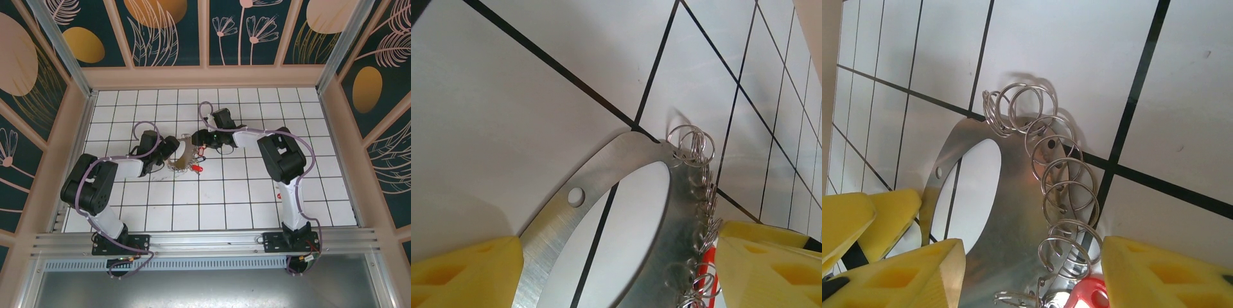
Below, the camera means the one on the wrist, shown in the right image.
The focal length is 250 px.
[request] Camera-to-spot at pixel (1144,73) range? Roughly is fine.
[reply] 4 inches
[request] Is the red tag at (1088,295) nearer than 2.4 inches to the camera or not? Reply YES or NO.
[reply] NO
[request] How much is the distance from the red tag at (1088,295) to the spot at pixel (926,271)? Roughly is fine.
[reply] 3 inches
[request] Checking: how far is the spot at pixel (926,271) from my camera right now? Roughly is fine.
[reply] 3 inches
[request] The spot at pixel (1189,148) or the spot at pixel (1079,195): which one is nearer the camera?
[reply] the spot at pixel (1189,148)
